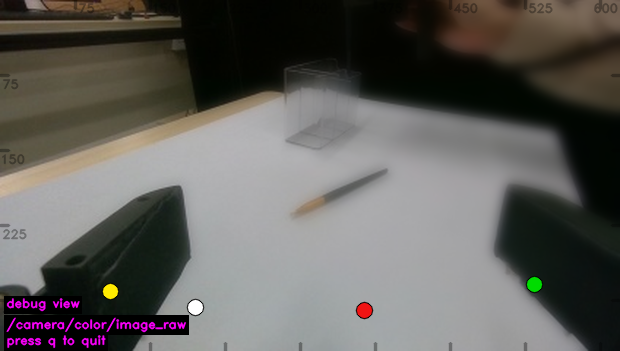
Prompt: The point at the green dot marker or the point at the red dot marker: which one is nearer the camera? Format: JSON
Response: {"estimate": "point at the green dot marker"}

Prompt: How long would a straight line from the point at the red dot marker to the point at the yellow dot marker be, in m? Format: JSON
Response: {"estimate_m": 0.178}

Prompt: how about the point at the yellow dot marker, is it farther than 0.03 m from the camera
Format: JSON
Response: {"estimate": true}

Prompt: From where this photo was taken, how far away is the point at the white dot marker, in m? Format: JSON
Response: {"estimate_m": 0.205}

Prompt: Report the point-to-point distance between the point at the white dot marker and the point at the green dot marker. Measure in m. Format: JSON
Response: {"estimate_m": 0.191}

